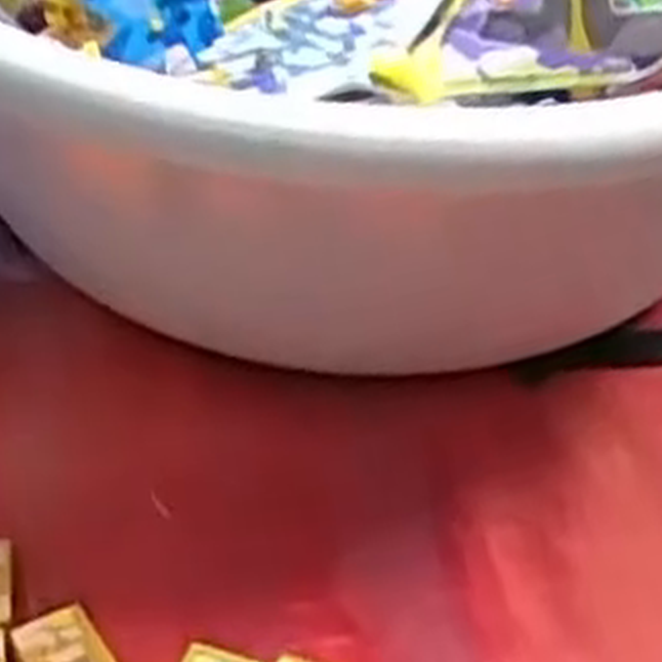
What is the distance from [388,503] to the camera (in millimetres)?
363

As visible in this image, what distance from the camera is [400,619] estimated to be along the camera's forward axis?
33.4 centimetres

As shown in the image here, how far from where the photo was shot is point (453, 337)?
36.4cm

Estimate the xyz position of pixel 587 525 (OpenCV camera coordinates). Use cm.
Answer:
(6.5, 4.9, 36.4)

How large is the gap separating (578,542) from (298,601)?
7.3 centimetres

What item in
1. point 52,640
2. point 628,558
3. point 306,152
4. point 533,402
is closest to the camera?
point 306,152

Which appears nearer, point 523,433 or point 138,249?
point 138,249

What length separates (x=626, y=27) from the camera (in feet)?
1.133

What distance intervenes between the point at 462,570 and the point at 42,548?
100mm

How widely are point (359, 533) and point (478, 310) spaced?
6.2cm

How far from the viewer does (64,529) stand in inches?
13.88

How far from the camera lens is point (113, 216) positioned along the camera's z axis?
13.38 inches

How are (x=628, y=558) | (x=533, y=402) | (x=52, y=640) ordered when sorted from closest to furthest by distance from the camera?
(x=52, y=640) → (x=628, y=558) → (x=533, y=402)

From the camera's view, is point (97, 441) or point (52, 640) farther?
point (97, 441)

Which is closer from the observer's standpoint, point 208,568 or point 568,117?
point 568,117

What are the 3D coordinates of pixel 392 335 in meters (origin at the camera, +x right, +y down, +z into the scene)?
(0.016, 0.001, 0.361)

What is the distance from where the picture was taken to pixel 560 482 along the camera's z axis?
37.4 centimetres

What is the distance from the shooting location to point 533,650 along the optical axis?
1.089ft

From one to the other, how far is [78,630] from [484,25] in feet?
0.558

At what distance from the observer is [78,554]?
0.346m

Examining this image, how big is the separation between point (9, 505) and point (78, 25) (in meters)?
0.154

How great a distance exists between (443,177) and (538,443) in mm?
122

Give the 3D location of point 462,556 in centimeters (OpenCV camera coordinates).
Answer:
(3.2, 5.4, 35.1)
